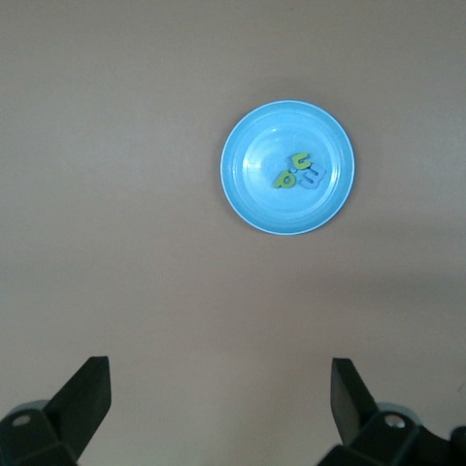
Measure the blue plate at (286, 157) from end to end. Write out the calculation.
Physical size ~ 19.9 cm
Endpoints: (287, 101), (287, 234)
Size in the image = 234 - 101 = 133 px
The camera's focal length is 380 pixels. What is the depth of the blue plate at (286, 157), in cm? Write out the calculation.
Depth = focal length * physical size / size in the image = 380 * 19.9 / 133 = 56.9 cm
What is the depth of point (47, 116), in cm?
60.5
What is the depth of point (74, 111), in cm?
60.0
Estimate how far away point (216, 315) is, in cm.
63.0
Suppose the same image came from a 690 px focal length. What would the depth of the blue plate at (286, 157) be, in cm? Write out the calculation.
Depth = focal length * physical size / size in the image = 690 * 19.9 / 133 = 103.2 cm
